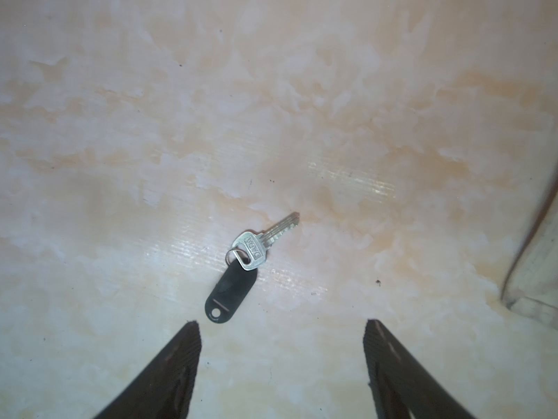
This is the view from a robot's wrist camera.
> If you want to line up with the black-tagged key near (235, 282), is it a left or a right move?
left
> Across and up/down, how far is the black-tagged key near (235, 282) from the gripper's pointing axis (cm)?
3.2 left; 4.0 down
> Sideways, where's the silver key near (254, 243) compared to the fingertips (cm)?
1.8 left
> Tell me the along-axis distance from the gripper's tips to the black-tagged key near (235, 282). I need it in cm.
6.6
